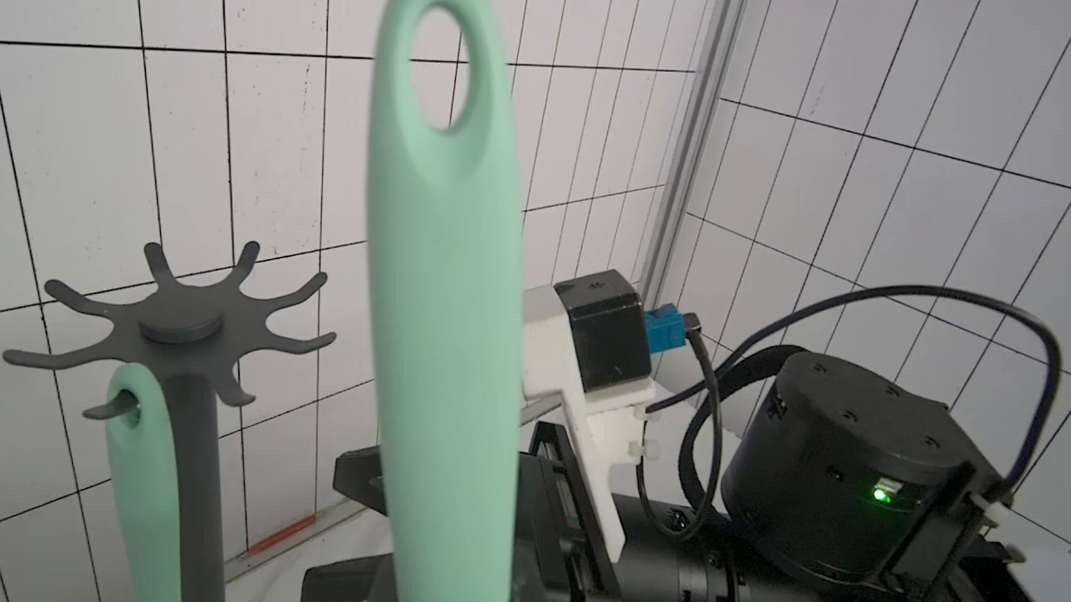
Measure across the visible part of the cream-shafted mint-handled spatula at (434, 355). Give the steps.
Real size ≈ 1.6 cm
Edges: (374, 356), (521, 354)
Size in pixels = sqrt((521 - 374)^2 + (356 - 354)^2) = 147 px
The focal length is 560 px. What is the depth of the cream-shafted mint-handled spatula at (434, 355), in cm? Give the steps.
Distance from the camera = focal length * real size / size in pixels = 560 * 1.6 / 147 = 6.1 cm
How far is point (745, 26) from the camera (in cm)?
74.4
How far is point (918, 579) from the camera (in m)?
0.200
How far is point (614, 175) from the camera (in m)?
0.758
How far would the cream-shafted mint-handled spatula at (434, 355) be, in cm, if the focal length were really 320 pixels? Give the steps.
Distance from the camera = focal length * real size / size in pixels = 320 * 1.6 / 147 = 3.5 cm
